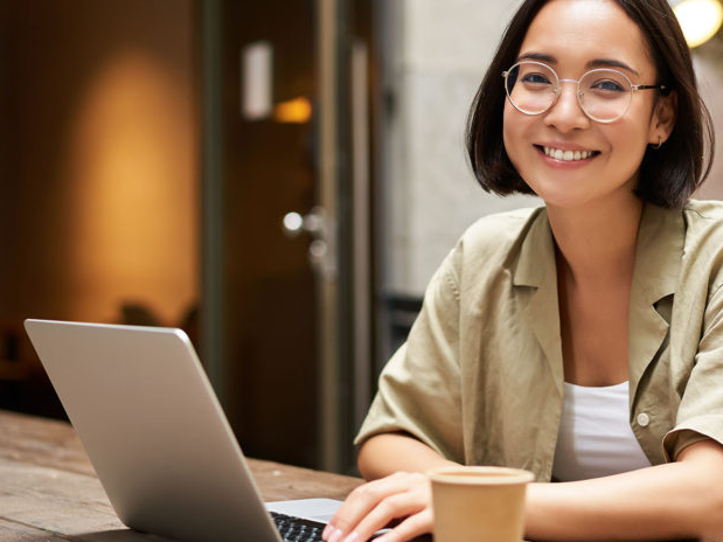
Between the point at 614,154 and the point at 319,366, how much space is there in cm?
305

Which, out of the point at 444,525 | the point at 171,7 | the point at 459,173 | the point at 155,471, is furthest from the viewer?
the point at 171,7

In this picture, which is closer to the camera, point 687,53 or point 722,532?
point 722,532

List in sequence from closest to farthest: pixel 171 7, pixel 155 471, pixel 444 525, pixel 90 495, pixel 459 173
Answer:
pixel 444 525 → pixel 155 471 → pixel 90 495 → pixel 459 173 → pixel 171 7

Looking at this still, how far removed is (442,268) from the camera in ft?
5.92

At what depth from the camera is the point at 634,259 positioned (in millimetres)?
1621

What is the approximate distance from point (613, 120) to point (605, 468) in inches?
16.7

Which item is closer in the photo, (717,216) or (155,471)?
(155,471)

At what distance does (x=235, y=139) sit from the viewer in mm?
5035

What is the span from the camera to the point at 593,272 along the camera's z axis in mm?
1659

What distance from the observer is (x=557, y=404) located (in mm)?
1596

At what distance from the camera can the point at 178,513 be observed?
119cm

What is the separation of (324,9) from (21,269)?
16.1 ft

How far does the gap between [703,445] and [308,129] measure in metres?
3.31

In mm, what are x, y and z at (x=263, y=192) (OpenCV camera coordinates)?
(-355, -286, 4806)

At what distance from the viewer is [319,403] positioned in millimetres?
4516

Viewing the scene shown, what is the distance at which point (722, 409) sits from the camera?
1.33 metres

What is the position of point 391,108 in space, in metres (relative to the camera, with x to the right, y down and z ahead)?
(0.10, -0.54, 4.35)

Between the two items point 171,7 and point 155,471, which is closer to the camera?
point 155,471

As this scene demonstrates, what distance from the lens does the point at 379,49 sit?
14.3 ft

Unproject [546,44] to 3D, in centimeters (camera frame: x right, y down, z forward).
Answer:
(22, -26, 153)

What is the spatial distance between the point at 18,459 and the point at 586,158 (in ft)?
2.96

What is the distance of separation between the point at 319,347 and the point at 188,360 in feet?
11.4
